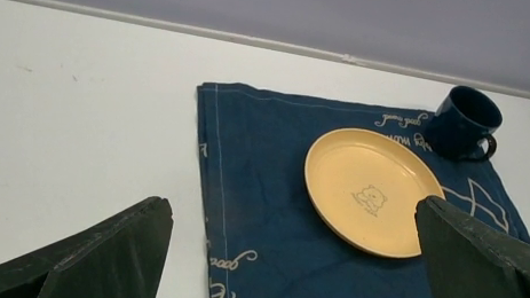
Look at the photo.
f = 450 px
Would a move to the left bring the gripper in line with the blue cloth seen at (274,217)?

yes

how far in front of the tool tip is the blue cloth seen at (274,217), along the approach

roughly 18.5 centimeters

